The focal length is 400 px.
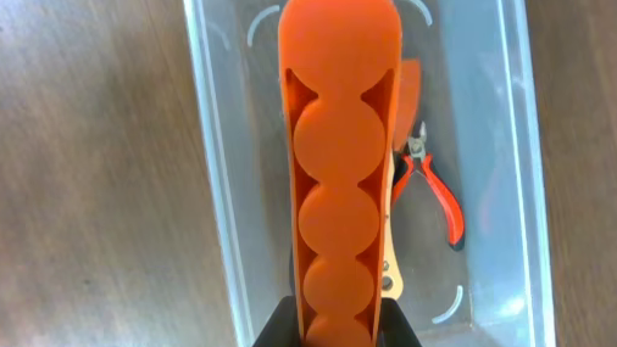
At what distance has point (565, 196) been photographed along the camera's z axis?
1.074 feet

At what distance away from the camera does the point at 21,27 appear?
31.7 cm

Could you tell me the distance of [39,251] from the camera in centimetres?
32.6

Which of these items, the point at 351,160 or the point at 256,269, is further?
the point at 256,269

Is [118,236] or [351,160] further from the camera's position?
[118,236]

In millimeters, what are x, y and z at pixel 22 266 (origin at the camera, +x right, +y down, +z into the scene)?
(-226, 73, 326)

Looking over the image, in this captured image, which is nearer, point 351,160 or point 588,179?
point 351,160

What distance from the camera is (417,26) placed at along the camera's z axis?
32.3 cm

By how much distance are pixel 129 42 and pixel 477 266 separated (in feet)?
1.102

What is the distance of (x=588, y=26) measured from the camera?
320 mm

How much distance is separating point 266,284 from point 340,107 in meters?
0.288

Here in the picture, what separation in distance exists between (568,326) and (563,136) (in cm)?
16.8

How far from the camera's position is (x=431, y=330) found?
33.1 cm

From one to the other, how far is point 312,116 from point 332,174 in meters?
0.010

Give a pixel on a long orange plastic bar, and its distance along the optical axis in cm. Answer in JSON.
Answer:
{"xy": [338, 160], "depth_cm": 6.5}

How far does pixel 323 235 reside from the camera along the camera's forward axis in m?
0.070

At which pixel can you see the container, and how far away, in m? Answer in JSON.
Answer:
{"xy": [253, 210], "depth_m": 0.325}

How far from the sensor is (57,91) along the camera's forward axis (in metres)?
0.320

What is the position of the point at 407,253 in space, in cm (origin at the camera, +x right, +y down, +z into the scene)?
(8.4, 6.7, 32.7)
